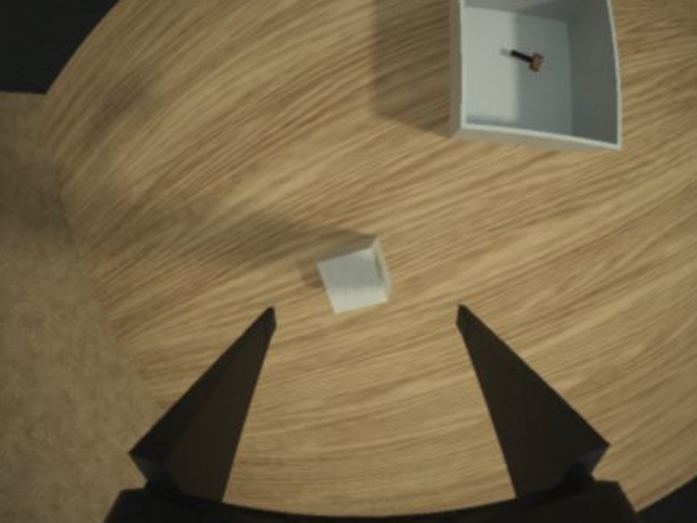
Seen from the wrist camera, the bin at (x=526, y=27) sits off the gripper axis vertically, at 19.3 cm up.
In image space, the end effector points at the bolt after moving up.
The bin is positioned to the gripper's right.
